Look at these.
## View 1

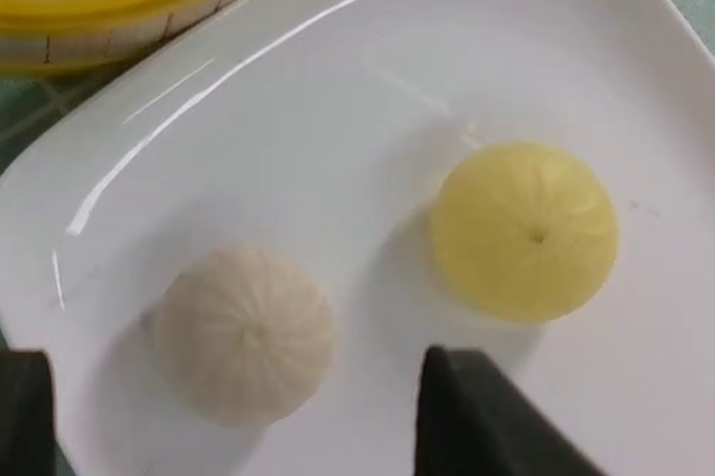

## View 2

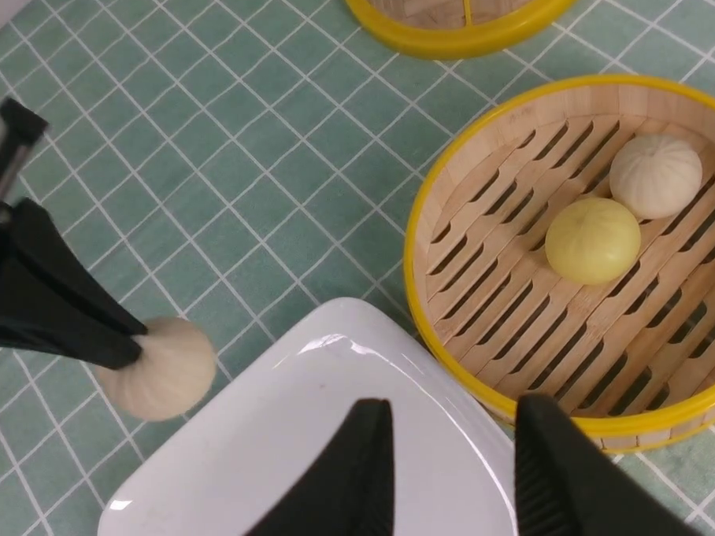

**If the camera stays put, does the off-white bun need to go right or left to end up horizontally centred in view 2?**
Left.

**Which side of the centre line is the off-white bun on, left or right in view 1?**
Left.

